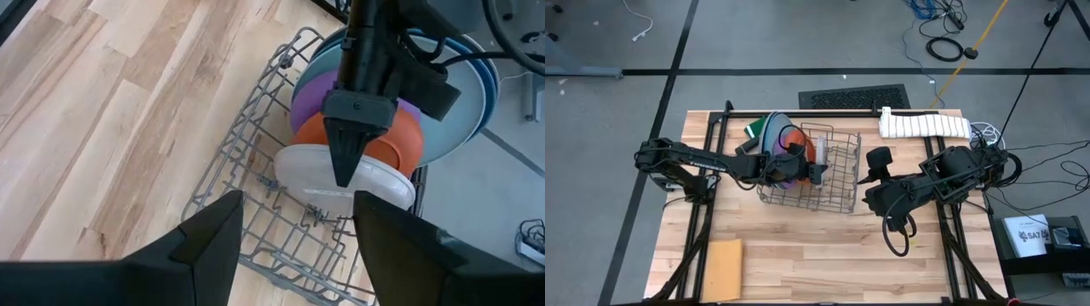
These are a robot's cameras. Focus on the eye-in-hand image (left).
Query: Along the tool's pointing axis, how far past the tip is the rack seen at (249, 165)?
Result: 364 millimeters.
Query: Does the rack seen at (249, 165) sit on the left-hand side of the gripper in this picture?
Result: Yep.
